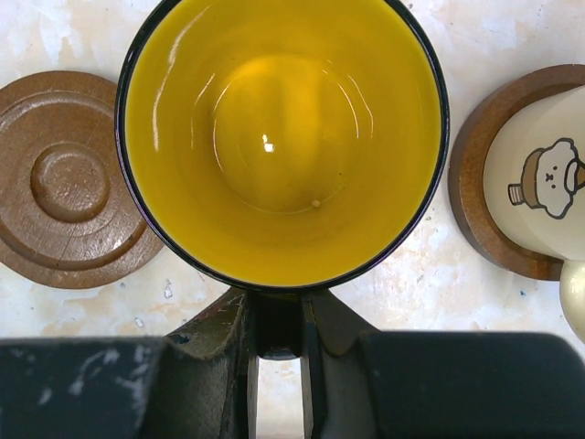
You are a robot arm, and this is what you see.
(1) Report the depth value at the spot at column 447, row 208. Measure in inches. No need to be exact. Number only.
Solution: 8
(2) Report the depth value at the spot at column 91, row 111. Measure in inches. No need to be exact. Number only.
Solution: 7
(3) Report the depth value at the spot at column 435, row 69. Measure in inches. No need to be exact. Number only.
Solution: 4
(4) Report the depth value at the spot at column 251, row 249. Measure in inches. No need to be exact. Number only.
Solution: 5
